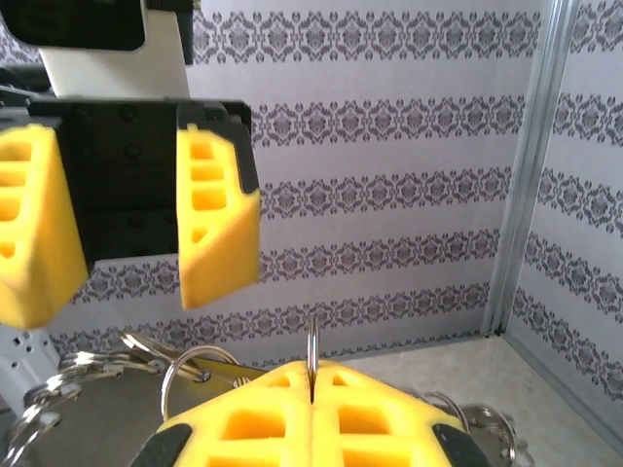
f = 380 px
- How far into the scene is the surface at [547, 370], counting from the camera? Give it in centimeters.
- 76.1 cm
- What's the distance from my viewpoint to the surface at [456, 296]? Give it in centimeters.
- 87.4 cm
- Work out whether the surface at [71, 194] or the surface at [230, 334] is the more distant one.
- the surface at [230, 334]
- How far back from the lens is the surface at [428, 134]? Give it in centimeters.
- 70.5 cm
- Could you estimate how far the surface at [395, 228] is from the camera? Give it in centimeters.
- 77.3 cm
